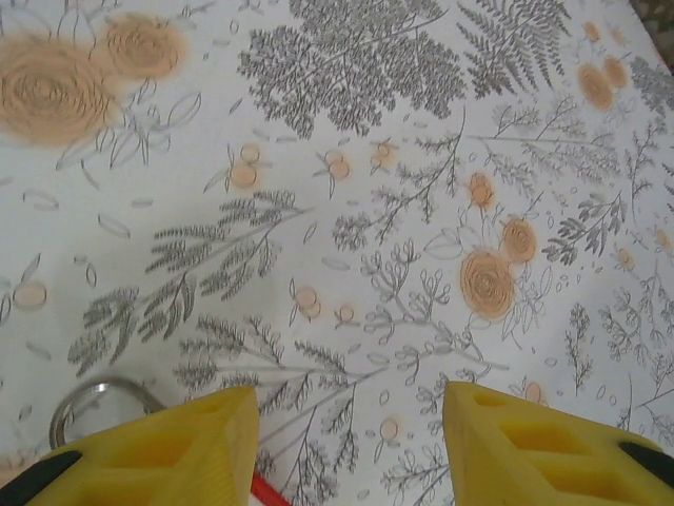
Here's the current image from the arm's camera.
> Report the depth value at the shackle near column 96, row 406.
approximately 5.4 inches
> Out of the spot at column 218, row 127 and the spot at column 561, row 425, which one is the farther away?
the spot at column 218, row 127
> depth from camera for the spot at column 102, row 275
approximately 5.8 inches
> Give the depth of the spot at column 457, row 174 relative to the camera.
approximately 9.3 inches
> What's the 3D distance the shackle near column 96, row 406 to the spot at column 561, row 425?
approximately 5.5 inches
> From this vantage point, how far off is the spot at column 520, row 244?
approximately 9.7 inches
> Camera distance of the spot at column 529, row 318?
approximately 9.3 inches
